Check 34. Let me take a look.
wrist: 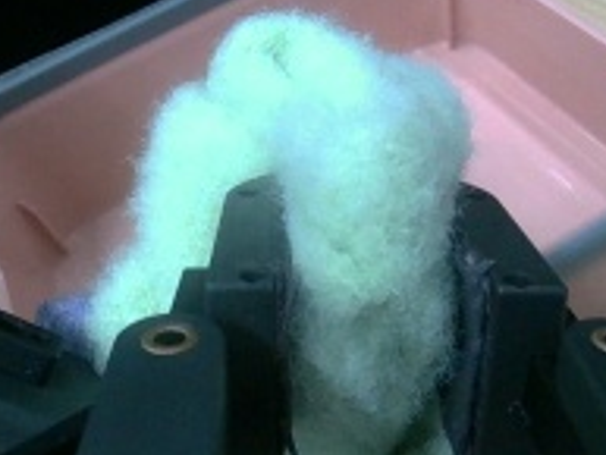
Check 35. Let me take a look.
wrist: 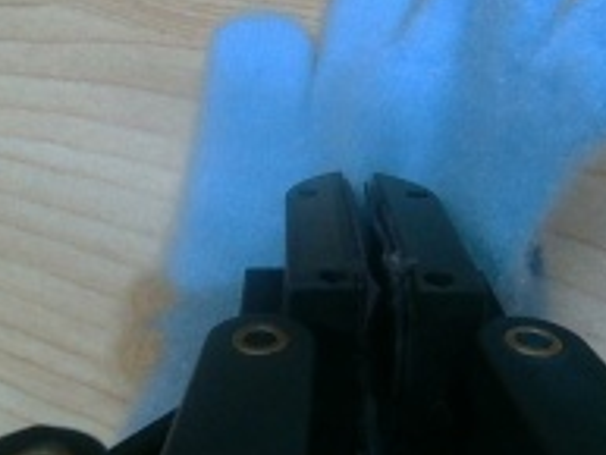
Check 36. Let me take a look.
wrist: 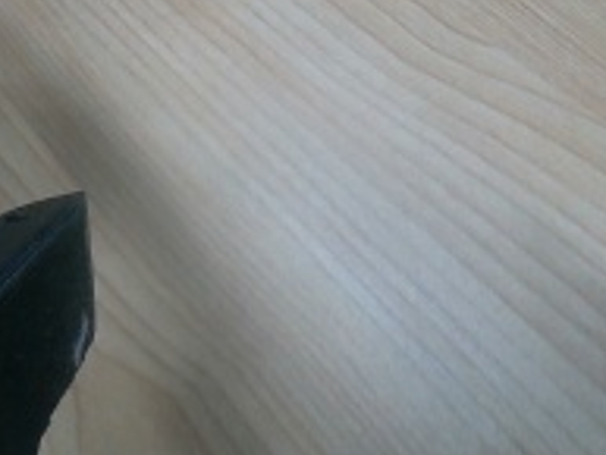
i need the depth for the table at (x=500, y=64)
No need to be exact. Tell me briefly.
Maybe 180 mm.
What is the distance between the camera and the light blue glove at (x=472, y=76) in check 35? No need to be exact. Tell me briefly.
Around 112 mm.
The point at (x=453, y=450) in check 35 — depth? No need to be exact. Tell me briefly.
I'd estimate 78 mm.
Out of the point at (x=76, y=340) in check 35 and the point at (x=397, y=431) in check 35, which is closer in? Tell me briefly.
The point at (x=397, y=431) in check 35 sits closer.
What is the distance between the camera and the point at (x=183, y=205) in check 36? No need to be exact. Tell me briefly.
About 158 mm from the camera.
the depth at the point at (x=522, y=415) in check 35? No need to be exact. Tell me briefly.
Around 62 mm.
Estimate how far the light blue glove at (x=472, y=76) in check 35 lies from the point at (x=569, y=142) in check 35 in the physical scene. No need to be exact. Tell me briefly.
I'd say 19 mm.
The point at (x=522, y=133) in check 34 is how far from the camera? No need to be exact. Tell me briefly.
Around 320 mm.
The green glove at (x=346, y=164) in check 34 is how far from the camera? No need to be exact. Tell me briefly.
Depth: 78 mm.
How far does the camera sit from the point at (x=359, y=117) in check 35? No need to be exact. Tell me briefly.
About 109 mm.
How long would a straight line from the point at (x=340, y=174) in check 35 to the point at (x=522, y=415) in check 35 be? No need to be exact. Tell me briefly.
Around 49 mm, point to point.
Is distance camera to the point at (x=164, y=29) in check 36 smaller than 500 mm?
Yes.
